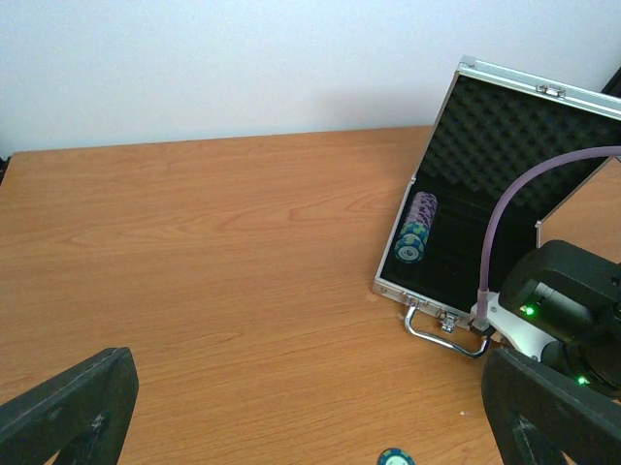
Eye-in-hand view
(1) Answer this for the image: the point at (415,42) closer to the camera than the point at (560,417)? Return JSON.
Solution: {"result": false}
(2) Answer this for the image: the point at (431,91) closer to the camera than the point at (301,356)? Return JSON.
Solution: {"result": false}
(3) Answer this for the image: the point at (280,357) closer to the camera than the point at (260,108)? Return JSON.
Solution: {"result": true}
(4) Along the viewing direction, how far away is the point at (561,378) (mm)? Return JSON.
Solution: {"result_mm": 73}
